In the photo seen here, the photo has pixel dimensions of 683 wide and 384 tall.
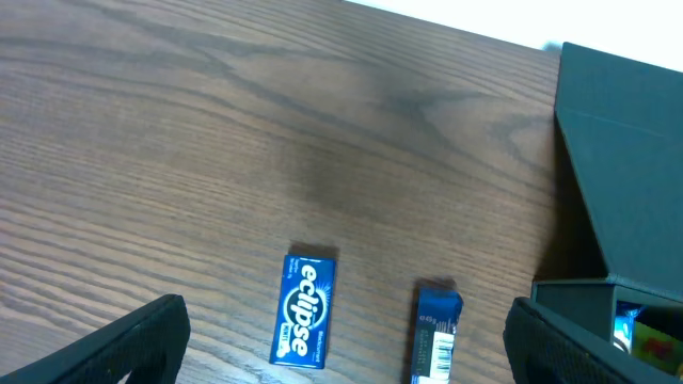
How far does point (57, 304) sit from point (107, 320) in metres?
0.041

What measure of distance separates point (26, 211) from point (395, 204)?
0.303m

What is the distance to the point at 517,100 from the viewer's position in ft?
1.068

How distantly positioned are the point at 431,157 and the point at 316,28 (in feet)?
0.551

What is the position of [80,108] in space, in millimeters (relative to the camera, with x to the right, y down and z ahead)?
(-234, -75, 304)

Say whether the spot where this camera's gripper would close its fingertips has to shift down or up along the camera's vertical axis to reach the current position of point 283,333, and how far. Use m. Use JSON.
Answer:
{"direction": "down", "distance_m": 0.066}

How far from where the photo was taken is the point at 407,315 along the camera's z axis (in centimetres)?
27.3

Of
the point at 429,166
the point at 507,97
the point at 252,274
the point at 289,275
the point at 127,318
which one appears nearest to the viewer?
the point at 127,318

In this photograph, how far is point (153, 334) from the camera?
0.080m

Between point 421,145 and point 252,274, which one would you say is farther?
point 421,145

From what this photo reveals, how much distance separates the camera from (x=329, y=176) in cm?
29.8

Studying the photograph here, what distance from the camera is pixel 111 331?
0.229 feet

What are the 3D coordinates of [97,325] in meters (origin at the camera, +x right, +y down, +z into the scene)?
(-0.188, 0.101, 0.260)

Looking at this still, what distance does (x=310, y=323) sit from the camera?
24.6 cm

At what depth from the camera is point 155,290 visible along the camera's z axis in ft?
0.882

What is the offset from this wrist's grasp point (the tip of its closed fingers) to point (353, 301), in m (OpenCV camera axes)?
(0.008, 0.052, 0.179)

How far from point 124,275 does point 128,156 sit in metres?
0.100

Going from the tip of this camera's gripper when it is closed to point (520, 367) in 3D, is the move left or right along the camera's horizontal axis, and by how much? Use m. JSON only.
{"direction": "right", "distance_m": 0.046}

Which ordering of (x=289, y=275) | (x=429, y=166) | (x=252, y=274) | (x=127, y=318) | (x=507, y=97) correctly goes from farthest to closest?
(x=507, y=97) > (x=429, y=166) > (x=252, y=274) > (x=289, y=275) > (x=127, y=318)

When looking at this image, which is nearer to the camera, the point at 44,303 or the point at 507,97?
the point at 44,303

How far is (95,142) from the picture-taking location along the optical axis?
0.972 ft

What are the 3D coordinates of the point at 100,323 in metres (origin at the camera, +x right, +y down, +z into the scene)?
(-0.186, 0.100, 0.261)

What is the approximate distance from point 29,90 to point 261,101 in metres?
0.207

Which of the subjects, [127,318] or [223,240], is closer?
[127,318]

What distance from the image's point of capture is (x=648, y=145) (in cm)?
30.8

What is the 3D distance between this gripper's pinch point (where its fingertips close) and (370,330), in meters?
0.190

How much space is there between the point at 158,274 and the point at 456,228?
0.244m
